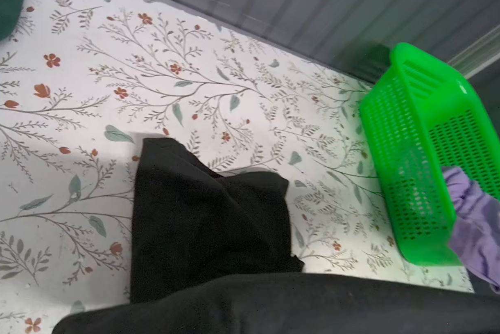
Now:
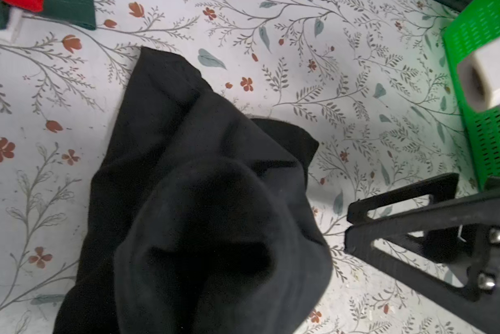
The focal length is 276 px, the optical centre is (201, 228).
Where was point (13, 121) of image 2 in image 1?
out of view
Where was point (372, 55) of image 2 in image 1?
[288, 126]
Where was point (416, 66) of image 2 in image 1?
[333, 135]
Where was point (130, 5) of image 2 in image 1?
[36, 87]
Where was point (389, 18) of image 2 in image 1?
[306, 93]
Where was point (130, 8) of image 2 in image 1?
[35, 89]
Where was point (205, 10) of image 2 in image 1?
[117, 90]
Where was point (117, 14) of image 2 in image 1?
[20, 95]
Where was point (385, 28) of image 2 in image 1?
[302, 101]
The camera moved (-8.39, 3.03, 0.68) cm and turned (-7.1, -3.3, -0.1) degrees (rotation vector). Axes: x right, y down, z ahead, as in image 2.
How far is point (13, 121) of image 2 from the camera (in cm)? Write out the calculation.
Match in image 1: out of view, so can't triangulate
Estimated depth ≈ 20.8 cm
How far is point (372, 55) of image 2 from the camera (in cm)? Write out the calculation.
Match in image 1: (288, 126)
Lens distortion: small, but non-square pixels can throw off triangulation
Estimated depth ≈ 39.2 cm
